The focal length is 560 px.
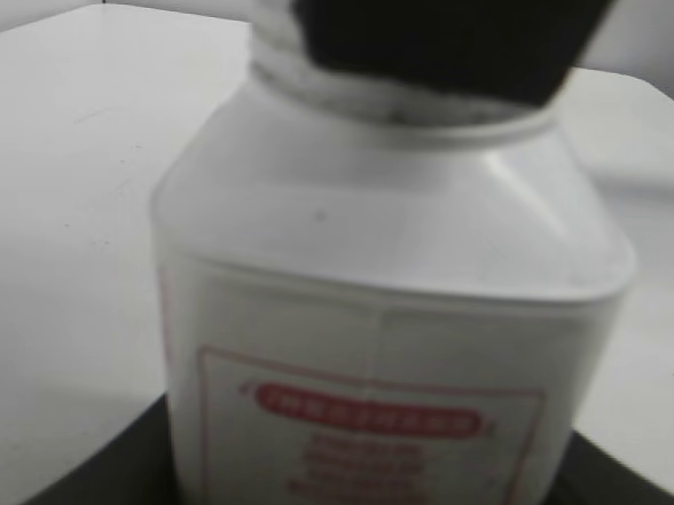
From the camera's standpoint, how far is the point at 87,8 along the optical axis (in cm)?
55.5

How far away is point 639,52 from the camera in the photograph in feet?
1.89

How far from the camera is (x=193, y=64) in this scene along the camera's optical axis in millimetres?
436

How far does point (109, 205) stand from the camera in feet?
0.81

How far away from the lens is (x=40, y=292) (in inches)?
7.53

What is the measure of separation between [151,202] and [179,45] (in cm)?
28.2

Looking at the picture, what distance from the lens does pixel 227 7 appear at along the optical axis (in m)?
0.59

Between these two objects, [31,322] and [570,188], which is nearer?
[31,322]

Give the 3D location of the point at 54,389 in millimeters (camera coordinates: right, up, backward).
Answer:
(-78, -38, -158)

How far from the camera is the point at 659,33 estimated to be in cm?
56.6

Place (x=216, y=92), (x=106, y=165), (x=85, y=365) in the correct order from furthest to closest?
(x=216, y=92) → (x=106, y=165) → (x=85, y=365)

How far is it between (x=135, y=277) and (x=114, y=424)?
6.6 centimetres

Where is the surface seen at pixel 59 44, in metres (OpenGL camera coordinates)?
(-0.219, 0.164, -0.440)

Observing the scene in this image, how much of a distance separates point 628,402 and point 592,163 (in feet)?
0.72

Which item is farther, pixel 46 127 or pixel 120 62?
pixel 120 62

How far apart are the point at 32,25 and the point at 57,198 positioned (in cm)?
32.0

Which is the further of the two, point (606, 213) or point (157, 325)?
point (606, 213)

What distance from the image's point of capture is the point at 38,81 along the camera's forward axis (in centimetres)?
36.4

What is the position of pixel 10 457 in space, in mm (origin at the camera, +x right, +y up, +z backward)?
(-79, -50, -138)

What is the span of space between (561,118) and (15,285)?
389mm

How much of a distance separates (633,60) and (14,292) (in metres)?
0.60

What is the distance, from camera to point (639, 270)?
0.843 feet

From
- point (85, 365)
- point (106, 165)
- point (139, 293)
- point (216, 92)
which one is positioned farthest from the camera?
point (216, 92)
